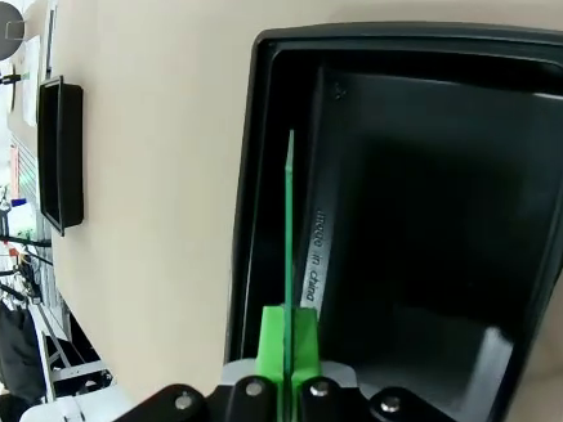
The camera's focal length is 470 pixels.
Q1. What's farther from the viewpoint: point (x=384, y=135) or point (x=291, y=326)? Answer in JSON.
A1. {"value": "point (x=384, y=135)"}

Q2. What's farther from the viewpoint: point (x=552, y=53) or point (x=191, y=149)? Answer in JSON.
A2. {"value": "point (x=191, y=149)"}

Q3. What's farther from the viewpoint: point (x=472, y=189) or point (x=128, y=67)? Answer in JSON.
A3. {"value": "point (x=128, y=67)"}

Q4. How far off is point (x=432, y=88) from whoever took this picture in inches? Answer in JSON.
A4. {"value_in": 6.2}

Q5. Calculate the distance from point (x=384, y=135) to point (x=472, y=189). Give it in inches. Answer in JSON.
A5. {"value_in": 1.7}

